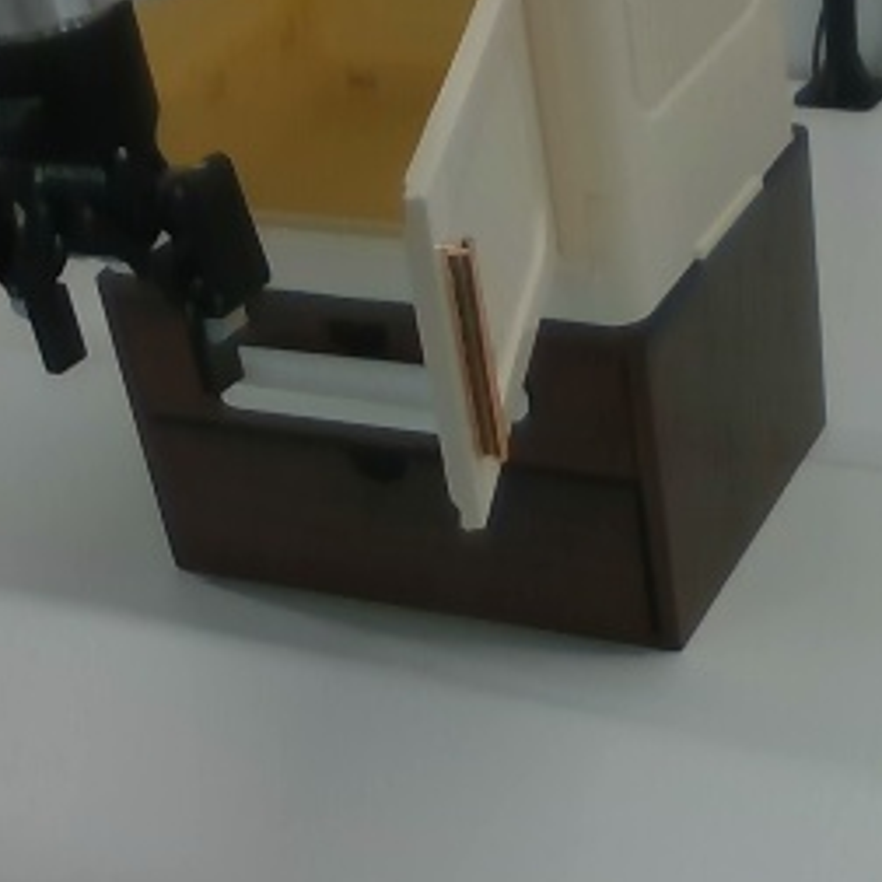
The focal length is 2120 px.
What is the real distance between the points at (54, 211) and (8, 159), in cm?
4.0
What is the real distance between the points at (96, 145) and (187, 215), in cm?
4.5
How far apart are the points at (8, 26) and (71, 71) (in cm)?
3.1
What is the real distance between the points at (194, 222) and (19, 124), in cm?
7.8
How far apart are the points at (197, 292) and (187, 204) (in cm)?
4.3
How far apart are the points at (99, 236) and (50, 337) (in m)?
0.09
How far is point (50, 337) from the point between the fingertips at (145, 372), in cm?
4.8
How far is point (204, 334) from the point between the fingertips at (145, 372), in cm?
5.7
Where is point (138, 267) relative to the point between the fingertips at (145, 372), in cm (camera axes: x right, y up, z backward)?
0.8, 3.9, 5.9
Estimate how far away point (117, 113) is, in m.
0.86
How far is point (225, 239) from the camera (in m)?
0.87
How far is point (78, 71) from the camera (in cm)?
84.0
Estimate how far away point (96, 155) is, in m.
0.87
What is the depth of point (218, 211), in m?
0.87
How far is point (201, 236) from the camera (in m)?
0.86
